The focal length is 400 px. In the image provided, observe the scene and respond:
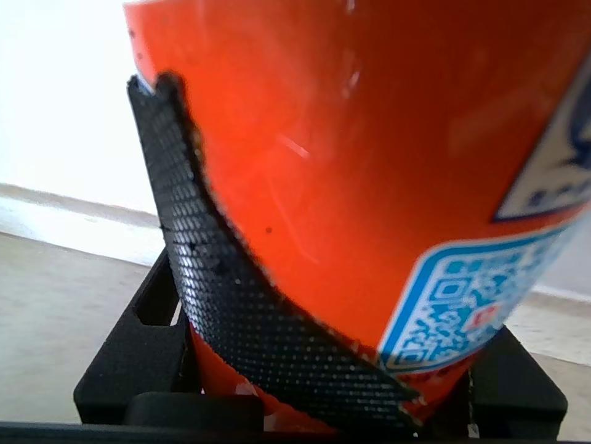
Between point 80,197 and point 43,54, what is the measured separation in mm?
103

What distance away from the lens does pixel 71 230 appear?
27.5 centimetres

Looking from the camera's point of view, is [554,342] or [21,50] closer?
[21,50]

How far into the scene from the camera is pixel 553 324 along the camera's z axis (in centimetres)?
24.6

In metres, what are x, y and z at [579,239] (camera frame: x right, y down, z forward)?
(0.136, 0.009, 0.203)

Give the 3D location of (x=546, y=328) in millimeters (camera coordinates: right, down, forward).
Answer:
(149, 63, 249)

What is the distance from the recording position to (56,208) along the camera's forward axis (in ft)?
0.87

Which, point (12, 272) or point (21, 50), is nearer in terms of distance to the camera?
point (21, 50)

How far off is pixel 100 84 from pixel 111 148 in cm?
4.1

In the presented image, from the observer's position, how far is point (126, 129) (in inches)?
8.14

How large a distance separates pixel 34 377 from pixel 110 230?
101mm

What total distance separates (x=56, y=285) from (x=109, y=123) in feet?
0.45

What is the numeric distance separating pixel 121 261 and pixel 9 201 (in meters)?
0.09

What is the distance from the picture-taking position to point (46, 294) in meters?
0.26

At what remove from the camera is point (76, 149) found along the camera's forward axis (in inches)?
8.85

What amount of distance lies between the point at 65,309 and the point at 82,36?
17.7cm

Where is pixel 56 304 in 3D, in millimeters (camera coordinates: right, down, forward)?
(-164, 56, 259)

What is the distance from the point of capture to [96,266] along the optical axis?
0.928 ft

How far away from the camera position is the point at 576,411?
226mm

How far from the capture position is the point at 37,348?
23.8 centimetres

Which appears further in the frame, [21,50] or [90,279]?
[90,279]
